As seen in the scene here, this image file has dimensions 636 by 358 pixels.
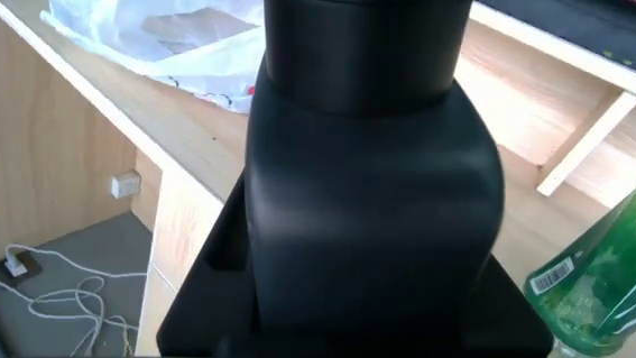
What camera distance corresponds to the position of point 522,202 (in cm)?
48.9

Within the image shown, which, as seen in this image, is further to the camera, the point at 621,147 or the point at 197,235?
the point at 621,147

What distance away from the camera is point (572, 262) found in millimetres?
250

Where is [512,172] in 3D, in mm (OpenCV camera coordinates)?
(290, -10, 557)

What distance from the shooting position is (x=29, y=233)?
3.902 feet

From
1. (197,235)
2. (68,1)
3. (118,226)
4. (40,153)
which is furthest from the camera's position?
(118,226)

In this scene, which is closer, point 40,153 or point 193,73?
point 193,73

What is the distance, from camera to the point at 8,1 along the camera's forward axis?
45.5 centimetres

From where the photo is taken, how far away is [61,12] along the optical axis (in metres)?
0.381

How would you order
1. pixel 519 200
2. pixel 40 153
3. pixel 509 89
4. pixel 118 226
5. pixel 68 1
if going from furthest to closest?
pixel 118 226 → pixel 40 153 → pixel 509 89 → pixel 519 200 → pixel 68 1

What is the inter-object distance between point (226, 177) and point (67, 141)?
3.401 feet

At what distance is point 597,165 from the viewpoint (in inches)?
22.38

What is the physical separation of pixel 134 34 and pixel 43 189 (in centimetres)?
95.6

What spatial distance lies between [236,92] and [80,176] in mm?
1072

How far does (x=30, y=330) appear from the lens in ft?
3.508

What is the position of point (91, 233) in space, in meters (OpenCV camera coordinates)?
(-0.854, 0.208, 1.362)

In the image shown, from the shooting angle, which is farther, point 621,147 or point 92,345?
point 92,345

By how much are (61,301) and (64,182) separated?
0.382 m

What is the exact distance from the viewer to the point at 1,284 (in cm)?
112.9

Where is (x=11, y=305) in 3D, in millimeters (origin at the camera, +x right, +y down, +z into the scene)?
(-942, 390, 1104)

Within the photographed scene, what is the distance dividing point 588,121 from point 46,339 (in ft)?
4.632

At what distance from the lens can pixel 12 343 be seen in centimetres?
103.0

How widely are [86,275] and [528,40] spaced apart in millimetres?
1407
